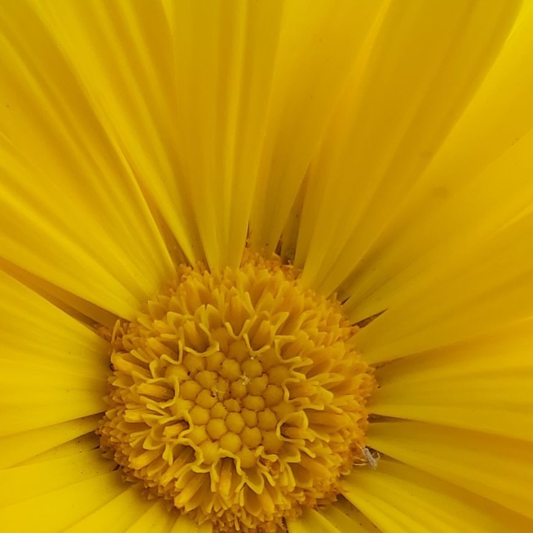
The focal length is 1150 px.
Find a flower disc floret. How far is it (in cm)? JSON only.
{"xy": [238, 397], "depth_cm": 6.2}
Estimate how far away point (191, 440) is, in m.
0.061
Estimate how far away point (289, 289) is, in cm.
6.2
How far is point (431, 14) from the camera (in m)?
0.053
